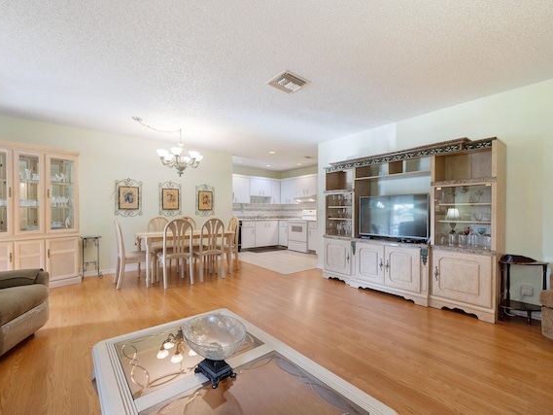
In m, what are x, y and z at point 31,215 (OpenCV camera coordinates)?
(-3.60, 0.11, 4.02)

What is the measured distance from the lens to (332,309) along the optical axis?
313cm

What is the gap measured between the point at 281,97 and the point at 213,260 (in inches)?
137

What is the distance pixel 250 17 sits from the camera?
191 centimetres

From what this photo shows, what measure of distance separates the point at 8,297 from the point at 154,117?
2748mm

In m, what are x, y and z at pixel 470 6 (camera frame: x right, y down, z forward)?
(1.33, -1.38, 1.72)

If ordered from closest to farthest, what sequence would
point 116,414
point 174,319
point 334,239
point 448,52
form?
point 116,414, point 448,52, point 174,319, point 334,239

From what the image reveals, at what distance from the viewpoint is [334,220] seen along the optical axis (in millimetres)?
4785

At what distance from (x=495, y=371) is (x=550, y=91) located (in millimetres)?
2921

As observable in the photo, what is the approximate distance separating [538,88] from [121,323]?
17.0 ft

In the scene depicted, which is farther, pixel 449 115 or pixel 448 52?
pixel 449 115

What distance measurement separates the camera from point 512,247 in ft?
9.53

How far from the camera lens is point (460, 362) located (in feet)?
6.58

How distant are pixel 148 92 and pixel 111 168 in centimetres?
250

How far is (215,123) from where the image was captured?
4.24 metres

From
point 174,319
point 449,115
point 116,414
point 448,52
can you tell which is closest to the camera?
point 116,414

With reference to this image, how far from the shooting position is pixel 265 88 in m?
3.00

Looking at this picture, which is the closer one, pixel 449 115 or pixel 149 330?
pixel 149 330

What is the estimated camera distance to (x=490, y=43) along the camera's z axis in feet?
6.80

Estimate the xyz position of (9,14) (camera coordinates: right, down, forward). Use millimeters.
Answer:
(-1884, -1369, 1932)

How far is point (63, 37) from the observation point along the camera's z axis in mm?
2170

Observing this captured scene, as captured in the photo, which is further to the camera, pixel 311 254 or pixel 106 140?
pixel 311 254

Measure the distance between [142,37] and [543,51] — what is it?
3431mm
